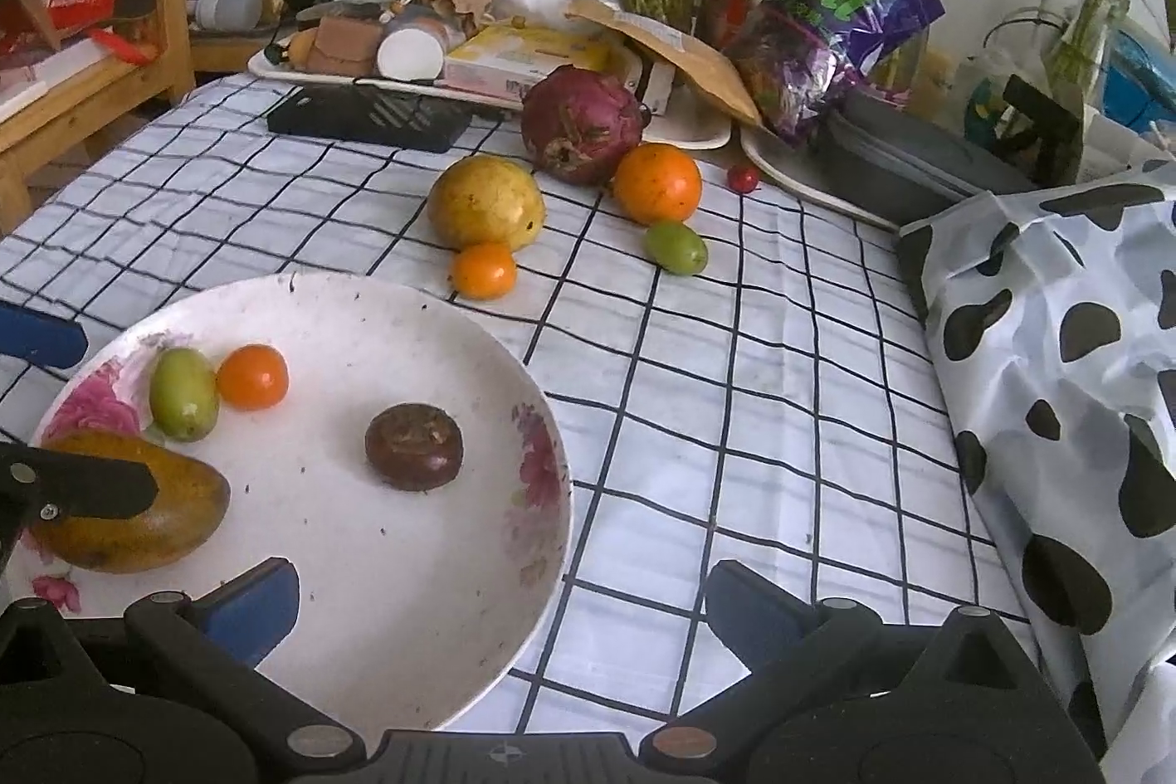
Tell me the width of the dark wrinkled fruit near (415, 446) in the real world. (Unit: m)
0.035 meters

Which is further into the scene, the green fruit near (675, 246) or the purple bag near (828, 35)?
the purple bag

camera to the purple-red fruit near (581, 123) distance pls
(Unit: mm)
337 millimeters

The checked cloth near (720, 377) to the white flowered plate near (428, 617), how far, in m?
0.177 meters

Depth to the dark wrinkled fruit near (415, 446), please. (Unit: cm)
21.5 centimeters

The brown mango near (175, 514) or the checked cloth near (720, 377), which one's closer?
the brown mango

